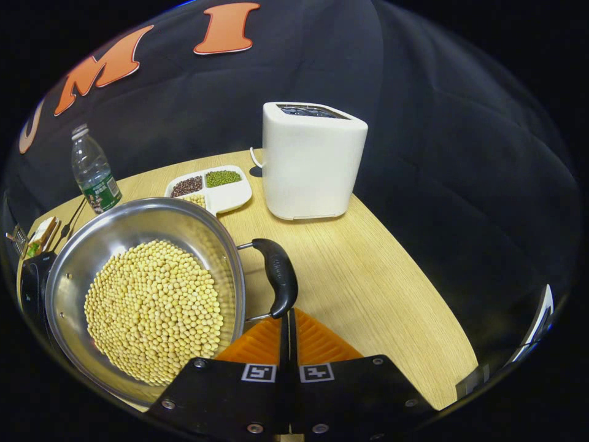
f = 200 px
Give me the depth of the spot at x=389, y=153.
approx. 25.5 in
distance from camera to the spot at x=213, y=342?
approx. 5.4 in
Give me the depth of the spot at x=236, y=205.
approx. 10.9 in
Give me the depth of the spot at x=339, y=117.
approx. 8.9 in
